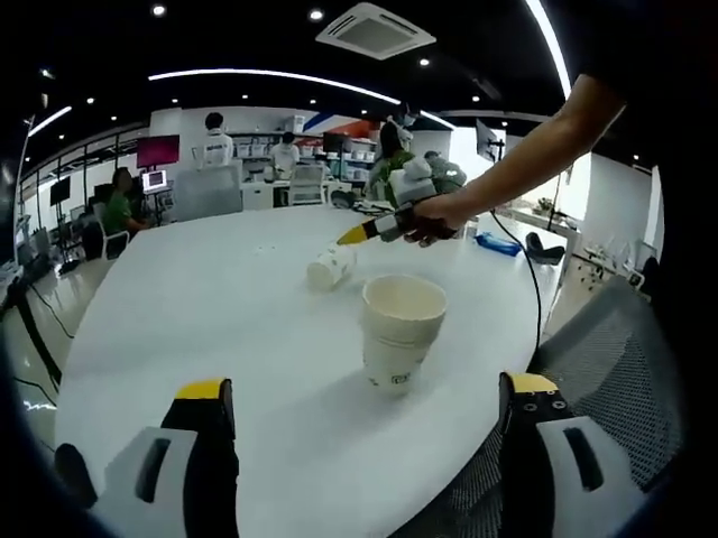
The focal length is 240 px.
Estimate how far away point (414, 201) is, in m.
0.38
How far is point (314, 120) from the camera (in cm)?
512.0
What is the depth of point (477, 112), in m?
4.13
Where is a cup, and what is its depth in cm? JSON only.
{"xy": [405, 307], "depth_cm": 22.5}
